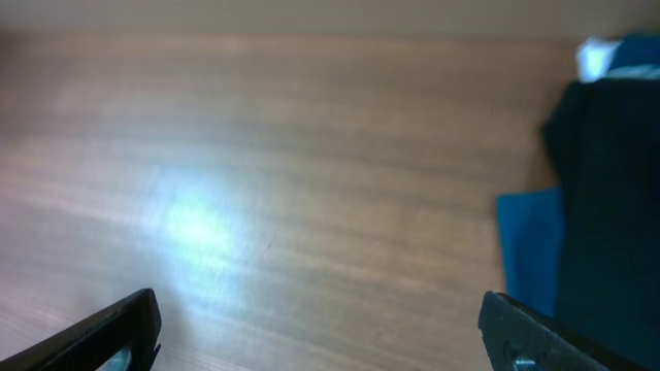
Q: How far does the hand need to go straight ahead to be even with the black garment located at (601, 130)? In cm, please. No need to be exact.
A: about 30 centimetres
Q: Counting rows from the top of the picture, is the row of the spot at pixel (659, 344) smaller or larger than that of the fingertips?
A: larger
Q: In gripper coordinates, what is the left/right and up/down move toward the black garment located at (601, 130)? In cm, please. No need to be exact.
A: right by 31 centimetres and down by 3 centimetres
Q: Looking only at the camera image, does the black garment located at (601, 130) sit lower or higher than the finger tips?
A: higher
